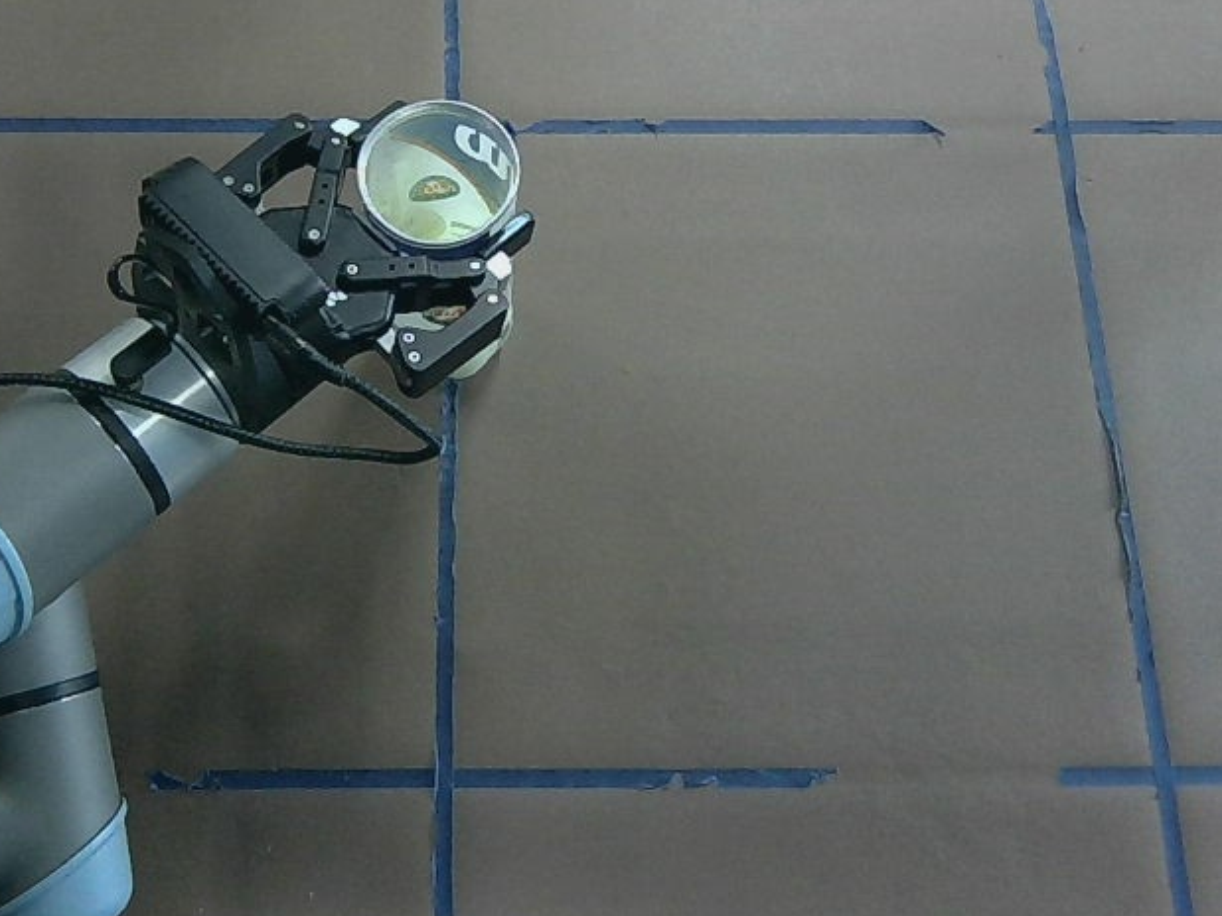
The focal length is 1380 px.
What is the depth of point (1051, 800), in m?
0.76
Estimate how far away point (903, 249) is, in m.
0.87
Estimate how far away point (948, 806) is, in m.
0.76
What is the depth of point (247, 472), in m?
0.81
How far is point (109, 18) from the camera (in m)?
0.93
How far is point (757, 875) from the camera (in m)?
0.74
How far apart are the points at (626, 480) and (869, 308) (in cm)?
18.9
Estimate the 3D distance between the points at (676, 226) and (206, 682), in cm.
39.3
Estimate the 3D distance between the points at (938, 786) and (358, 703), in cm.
32.2
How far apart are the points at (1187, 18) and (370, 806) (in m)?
0.73
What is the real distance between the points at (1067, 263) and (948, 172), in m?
0.09
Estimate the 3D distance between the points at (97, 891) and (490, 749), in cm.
22.9
